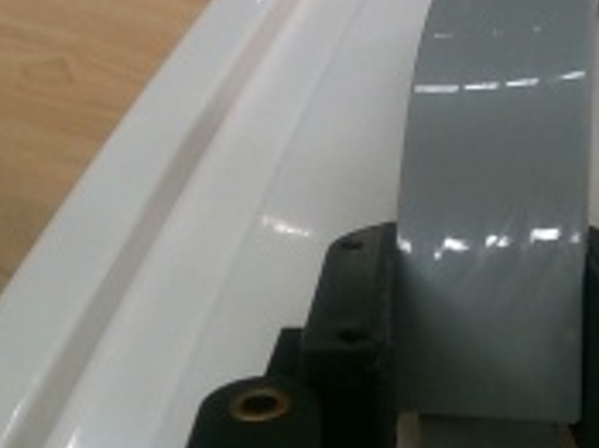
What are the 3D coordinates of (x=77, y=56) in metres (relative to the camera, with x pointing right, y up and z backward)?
(-0.073, 0.056, -0.265)

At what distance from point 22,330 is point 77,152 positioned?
0.288 ft

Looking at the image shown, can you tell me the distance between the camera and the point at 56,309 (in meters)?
0.16

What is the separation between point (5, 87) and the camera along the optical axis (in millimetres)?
263

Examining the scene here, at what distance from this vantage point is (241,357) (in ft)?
0.55

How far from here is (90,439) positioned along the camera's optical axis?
0.16 metres

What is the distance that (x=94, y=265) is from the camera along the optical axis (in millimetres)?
168

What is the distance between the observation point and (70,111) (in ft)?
0.81

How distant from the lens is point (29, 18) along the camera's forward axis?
0.931 ft

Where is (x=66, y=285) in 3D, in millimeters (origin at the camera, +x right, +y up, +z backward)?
(-48, -13, -166)

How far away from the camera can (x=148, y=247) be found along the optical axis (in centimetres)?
17.9

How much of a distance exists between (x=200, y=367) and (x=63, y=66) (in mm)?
138

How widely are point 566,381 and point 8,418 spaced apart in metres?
0.11

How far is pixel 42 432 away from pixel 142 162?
0.07 m

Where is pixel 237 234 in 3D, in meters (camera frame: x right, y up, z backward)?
(-0.014, -0.003, -0.183)

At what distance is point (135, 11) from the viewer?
27.3 centimetres
